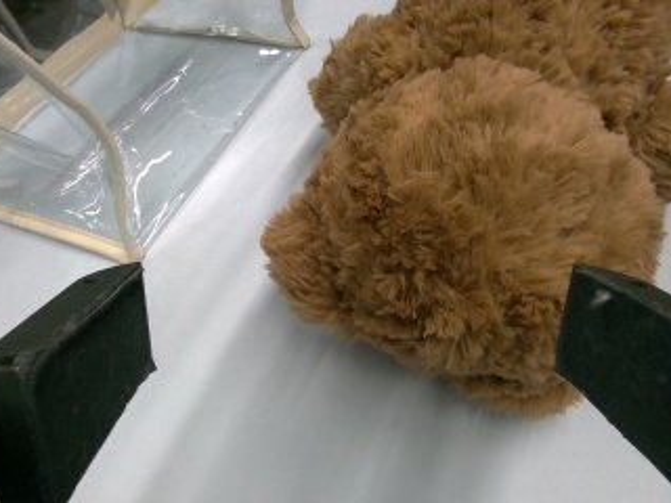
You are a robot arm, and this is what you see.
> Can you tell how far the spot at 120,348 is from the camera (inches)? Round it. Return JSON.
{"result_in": 3}
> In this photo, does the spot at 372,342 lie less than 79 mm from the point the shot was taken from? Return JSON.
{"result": false}
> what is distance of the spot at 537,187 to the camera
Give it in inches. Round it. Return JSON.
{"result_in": 5}
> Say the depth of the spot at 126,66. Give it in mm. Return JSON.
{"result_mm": 409}
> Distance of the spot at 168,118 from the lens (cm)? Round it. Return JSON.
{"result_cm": 36}
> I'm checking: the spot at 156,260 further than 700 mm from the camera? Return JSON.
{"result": false}
